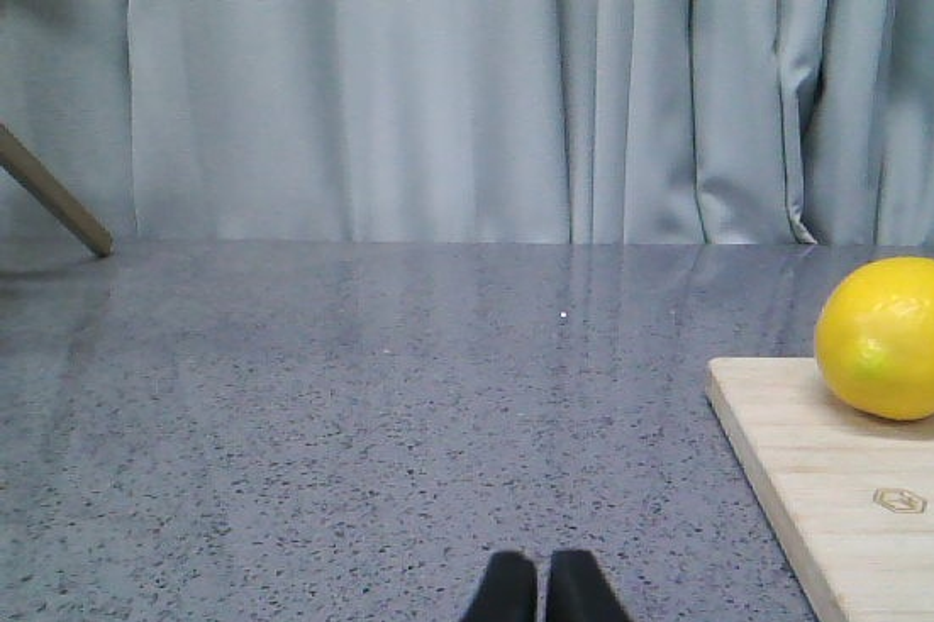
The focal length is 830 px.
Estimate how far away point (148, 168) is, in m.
0.695
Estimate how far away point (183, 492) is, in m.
0.327
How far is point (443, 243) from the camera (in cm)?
72.0
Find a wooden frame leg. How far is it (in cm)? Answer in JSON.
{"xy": [27, 170], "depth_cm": 55.8}
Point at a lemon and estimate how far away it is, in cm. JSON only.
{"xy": [906, 331], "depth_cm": 31.8}
